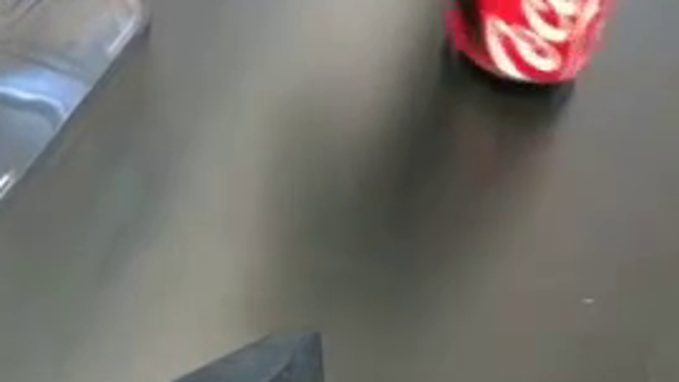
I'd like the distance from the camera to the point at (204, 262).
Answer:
29.0 cm
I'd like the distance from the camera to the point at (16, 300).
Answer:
27.6 cm
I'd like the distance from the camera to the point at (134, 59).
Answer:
34.7 cm
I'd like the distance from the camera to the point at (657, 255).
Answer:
31.0 cm
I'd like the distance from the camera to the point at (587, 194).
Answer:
32.6 cm
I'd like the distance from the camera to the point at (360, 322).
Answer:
28.0 cm
